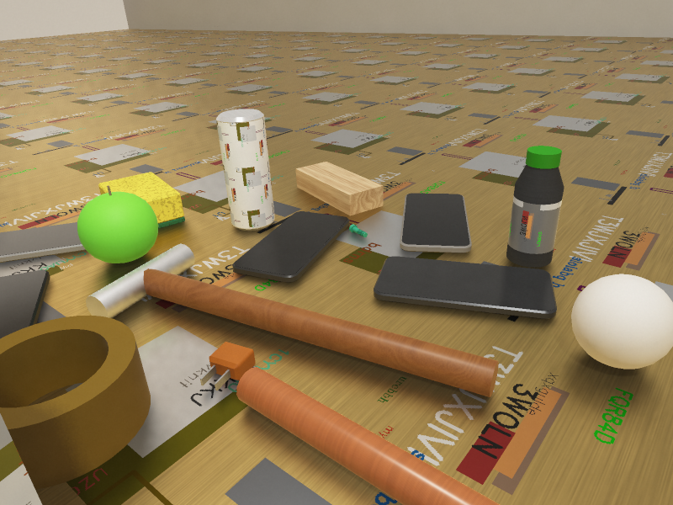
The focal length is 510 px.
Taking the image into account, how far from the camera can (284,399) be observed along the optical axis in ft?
1.055

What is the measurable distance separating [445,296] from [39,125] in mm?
1122

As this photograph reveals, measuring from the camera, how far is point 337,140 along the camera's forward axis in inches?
37.64

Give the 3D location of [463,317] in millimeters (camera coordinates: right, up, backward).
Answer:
(108, -55, -434)

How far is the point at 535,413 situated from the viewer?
1.099 ft

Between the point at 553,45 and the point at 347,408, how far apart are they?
7.419 feet

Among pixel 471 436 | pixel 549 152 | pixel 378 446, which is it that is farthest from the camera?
pixel 549 152

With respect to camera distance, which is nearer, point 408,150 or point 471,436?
point 471,436

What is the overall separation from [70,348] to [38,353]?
20 millimetres

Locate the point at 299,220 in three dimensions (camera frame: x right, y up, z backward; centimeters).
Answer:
(-4.4, 3.9, -61.3)

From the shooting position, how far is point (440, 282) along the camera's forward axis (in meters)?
0.471

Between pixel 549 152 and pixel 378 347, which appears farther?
pixel 549 152

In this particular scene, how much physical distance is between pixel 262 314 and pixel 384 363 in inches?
4.30

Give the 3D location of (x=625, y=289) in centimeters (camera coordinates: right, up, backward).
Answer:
(19.4, -2.5, -34.4)

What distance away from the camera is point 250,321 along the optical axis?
1.383 ft

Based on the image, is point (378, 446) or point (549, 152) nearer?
point (378, 446)

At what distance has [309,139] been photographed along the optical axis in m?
0.975

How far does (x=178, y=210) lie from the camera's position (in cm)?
63.4

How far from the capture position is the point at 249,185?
58.1cm

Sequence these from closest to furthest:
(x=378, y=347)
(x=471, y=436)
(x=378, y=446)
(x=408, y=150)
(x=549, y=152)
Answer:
(x=378, y=446), (x=471, y=436), (x=378, y=347), (x=549, y=152), (x=408, y=150)

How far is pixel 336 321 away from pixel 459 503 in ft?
0.553

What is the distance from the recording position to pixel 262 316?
1.360 ft

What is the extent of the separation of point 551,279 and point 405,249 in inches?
5.80
